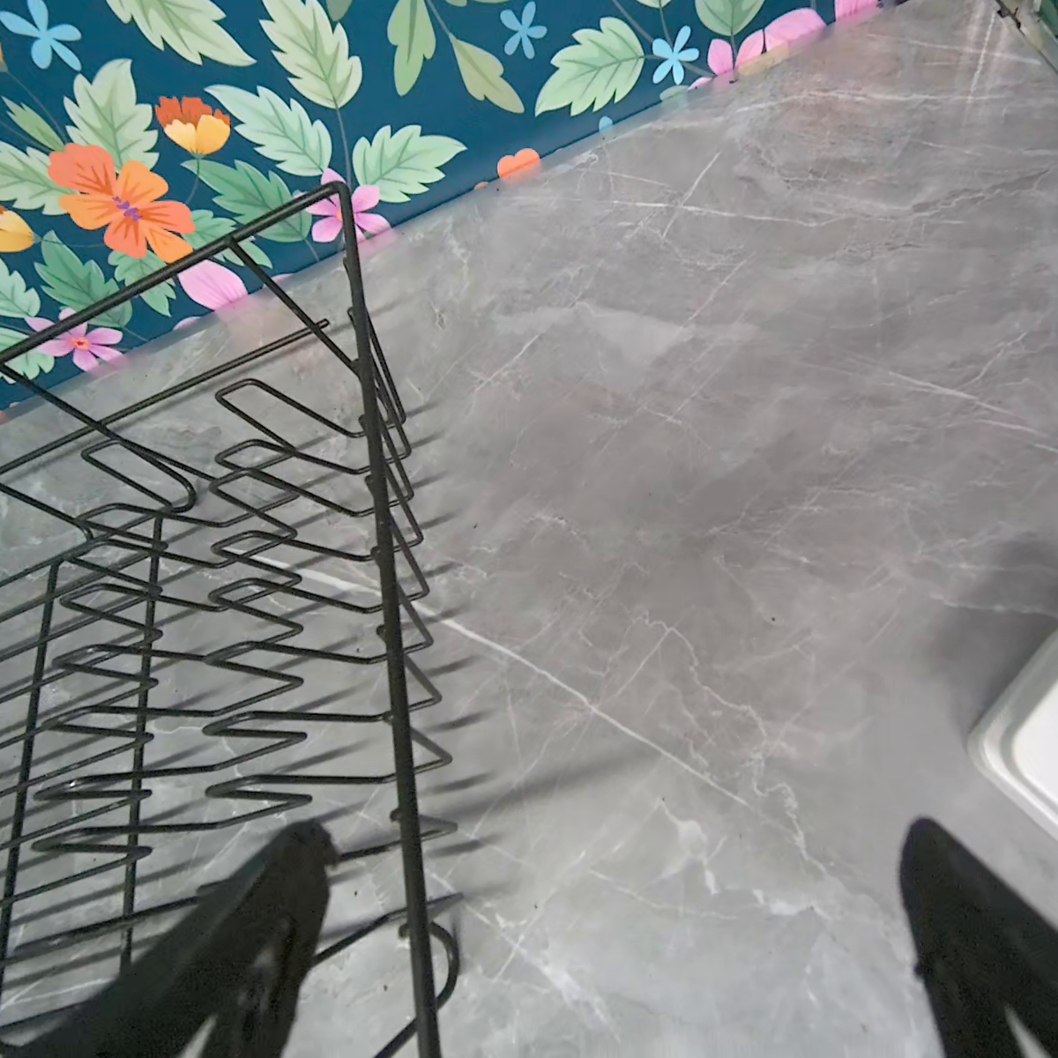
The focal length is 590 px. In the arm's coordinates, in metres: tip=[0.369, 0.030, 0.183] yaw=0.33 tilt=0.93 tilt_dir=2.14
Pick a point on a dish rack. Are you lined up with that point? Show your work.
Dish rack: at (70, 655)
Going straight down, the gripper lands at: (727, 819)
Error right in the image ≈ -0.381 m
Error up in the image ≈ 0.082 m
Image right, in the arm's axes = (cos(yaw), sin(yaw)) = (cos(0.33), sin(0.33)) = (0.946, 0.324)
Image up, in the arm's axes = (-sin(yaw), cos(yaw)) = (-0.324, 0.946)
Move = error right · image right + error up · image up = -0.381 · (0.946, 0.324) + 0.082 · (-0.324, 0.946) = (-0.387, -0.046) m
New position = tip + move = (0.369, 0.030) + (-0.387, -0.046) = (-0.018, -0.016) m
Distance to move = √((-0.387)² + (-0.046)²) = 0.390 m
Lined up (within 0.02 m)? 0.390 ≥ 0.02, so no
